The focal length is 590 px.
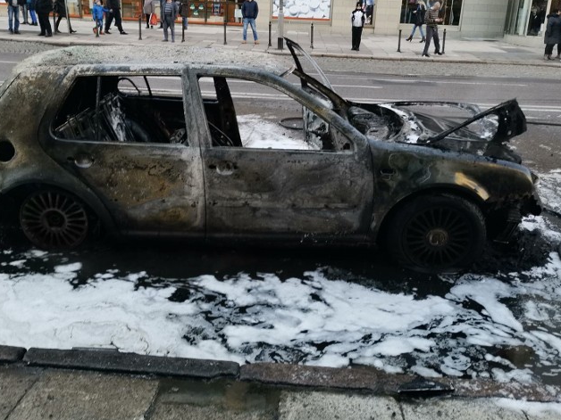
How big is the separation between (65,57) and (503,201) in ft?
11.9

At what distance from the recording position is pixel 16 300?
403cm

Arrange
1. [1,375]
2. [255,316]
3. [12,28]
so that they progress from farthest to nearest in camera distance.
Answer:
1. [12,28]
2. [255,316]
3. [1,375]

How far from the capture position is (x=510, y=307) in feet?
14.1

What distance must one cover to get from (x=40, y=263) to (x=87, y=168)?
852 millimetres

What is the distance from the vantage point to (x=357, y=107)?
215 inches

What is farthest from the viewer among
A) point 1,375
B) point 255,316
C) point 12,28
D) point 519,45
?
point 519,45

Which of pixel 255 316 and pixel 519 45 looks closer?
pixel 255 316

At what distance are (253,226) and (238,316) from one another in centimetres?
79

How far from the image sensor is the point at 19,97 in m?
4.42

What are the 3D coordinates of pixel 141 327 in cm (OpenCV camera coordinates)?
(-89, 75, 378)

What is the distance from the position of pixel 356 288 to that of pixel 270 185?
3.27ft

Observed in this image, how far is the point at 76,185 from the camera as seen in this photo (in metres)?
4.46

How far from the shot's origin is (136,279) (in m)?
4.41

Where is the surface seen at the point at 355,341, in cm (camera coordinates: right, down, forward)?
(47, 83, 378)

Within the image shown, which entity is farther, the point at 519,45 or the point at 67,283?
the point at 519,45

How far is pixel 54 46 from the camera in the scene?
18.6 m

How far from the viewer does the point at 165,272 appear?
455 centimetres

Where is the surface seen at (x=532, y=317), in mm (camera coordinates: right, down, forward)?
(1759, 745, 4185)

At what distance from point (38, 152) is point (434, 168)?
9.77 feet

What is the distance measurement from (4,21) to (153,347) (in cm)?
2647

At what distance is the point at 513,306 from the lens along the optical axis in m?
4.31

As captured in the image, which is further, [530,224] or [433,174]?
[530,224]
